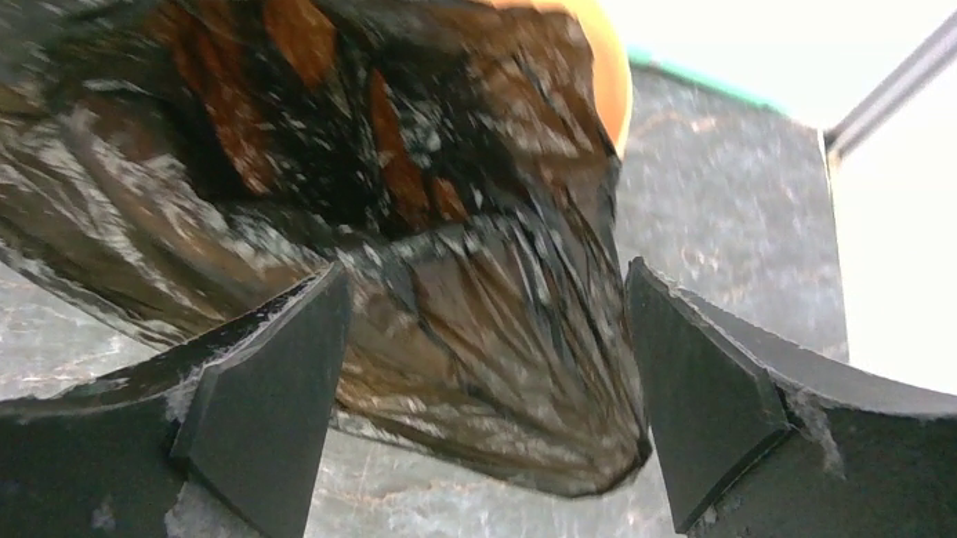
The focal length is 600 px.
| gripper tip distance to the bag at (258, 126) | 200 millimeters |
